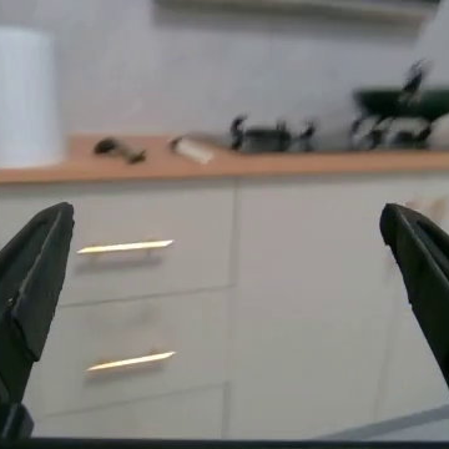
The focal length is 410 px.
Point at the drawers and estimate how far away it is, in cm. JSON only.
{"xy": [120, 247], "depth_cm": 66.5}
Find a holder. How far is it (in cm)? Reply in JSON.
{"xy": [13, 96], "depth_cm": 57.7}
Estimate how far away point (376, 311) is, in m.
0.905
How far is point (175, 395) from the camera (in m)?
0.821
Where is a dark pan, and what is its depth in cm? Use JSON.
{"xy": [412, 96], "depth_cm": 85.1}
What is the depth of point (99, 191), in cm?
64.8
